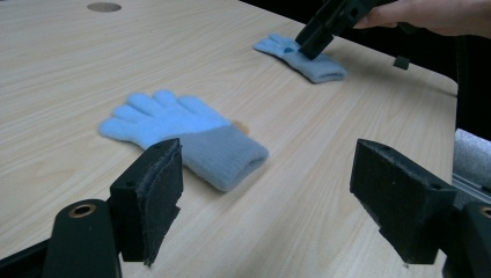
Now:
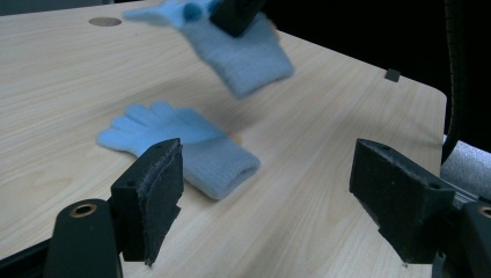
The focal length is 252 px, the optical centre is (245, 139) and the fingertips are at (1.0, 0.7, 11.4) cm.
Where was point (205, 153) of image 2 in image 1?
[211, 143]
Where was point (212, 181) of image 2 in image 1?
[219, 172]
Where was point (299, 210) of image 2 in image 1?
[309, 202]
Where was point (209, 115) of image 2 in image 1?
[214, 103]
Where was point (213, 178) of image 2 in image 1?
[220, 170]
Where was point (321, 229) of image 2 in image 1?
[332, 222]
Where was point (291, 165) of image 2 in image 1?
[300, 155]
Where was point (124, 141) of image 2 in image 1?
[127, 131]
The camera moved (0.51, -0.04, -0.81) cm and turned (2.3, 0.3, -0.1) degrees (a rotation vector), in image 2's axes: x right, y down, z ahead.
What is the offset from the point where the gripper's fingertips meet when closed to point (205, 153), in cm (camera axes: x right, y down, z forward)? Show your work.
Match in image 1: (211, 143)
Lens distortion: small
With the camera's turn undone = (211, 143) rotated by (-2.3, -0.3, 0.1) degrees = (210, 153)
Disparity in x = 210 − 205 = 5 px, too small to triangulate
Estimated depth ≈ 19.6 cm
Right of the camera = (x − centre x) × depth ÷ focal length = (205 − 245) × 19.6 ÷ 252 = -3.1 cm
Down from the camera = (y − centre y) × depth ÷ focal length = (153 − 139) × 19.6 ÷ 252 = 1.1 cm
From the fingertips = (right, down, depth) − fingertips = (-3.1, 1.1, 19.6) − (1.0, 0.7, 11.4) = (-4.1, 0.4, 8.2) cm
Between the fingers? no
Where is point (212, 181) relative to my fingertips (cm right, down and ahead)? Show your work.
Match in image 1: (219, 172)
Lens distortion: small
With the camera's turn undone = (219, 172) rotated by (-2.3, -0.3, 0.1) degrees = (217, 182)
Disparity in x = 217 − 212 = 5 px, too small to triangulate
Estimated depth ≈ 17.4 cm
Right of the camera = (x − centre x) × depth ÷ focal length = (212 − 245) × 17.4 ÷ 252 = -2.3 cm
Down from the camera = (y − centre y) × depth ÷ focal length = (181 − 139) × 17.4 ÷ 252 = 2.9 cm
From the fingertips = (right, down, depth) − fingertips = (-2.3, 2.9, 17.4) − (1.0, 0.7, 11.4) = (-3.3, 2.2, 6.0) cm
Between the fingers? no
